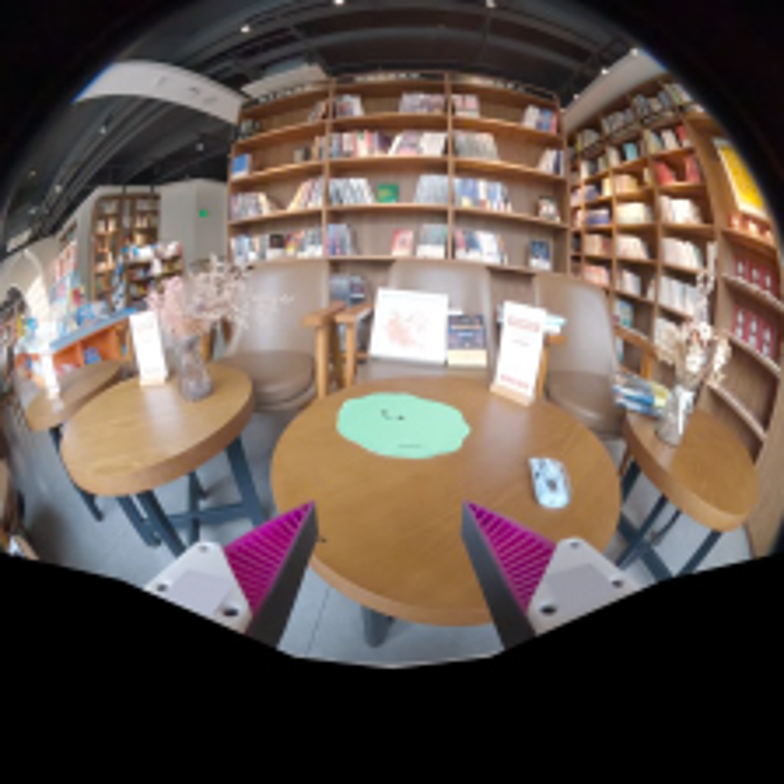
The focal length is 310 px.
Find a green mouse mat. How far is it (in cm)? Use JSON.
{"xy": [404, 425], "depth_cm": 56.3}
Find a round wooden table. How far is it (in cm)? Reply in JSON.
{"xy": [369, 509], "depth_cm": 37.2}
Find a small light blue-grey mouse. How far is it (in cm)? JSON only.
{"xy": [551, 481], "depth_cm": 39.3}
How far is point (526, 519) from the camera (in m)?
0.348
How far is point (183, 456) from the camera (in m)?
0.431
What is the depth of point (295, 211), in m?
1.890
